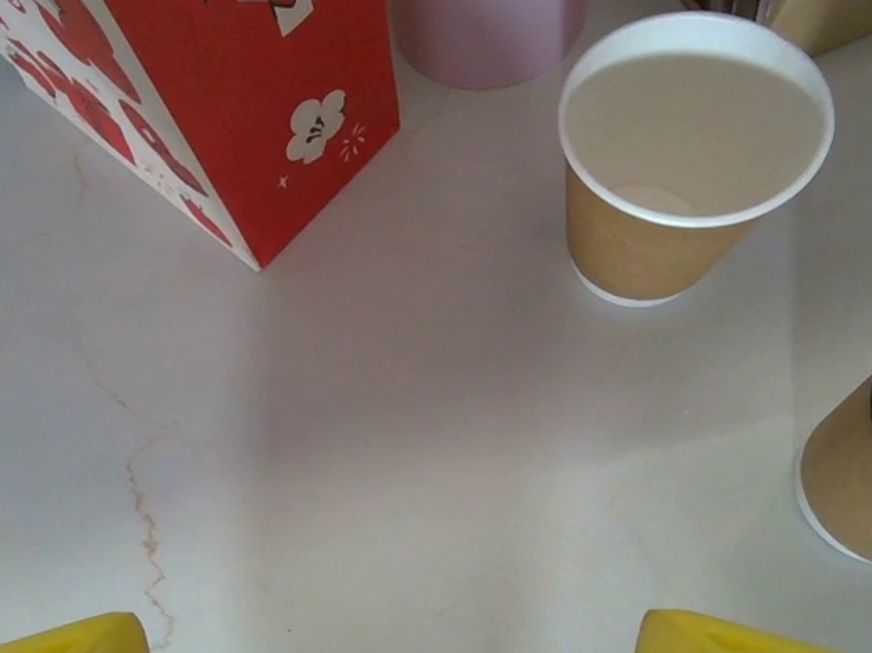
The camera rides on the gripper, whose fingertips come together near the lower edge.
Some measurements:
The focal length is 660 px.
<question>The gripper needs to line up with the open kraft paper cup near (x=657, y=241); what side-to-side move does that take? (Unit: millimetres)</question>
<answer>My estimate is 94 millimeters to the right.</answer>
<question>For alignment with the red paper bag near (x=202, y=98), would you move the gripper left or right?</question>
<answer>That's left.</answer>
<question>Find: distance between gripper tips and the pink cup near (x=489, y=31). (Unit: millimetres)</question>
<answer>roughly 311 millimeters</answer>
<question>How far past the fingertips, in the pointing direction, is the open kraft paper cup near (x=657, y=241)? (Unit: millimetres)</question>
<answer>161 millimeters ahead.</answer>
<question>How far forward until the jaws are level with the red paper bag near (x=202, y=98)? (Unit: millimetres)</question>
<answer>Around 186 millimeters to go.</answer>
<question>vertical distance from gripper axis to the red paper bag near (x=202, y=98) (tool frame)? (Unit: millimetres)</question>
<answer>Just 67 millimeters up.</answer>
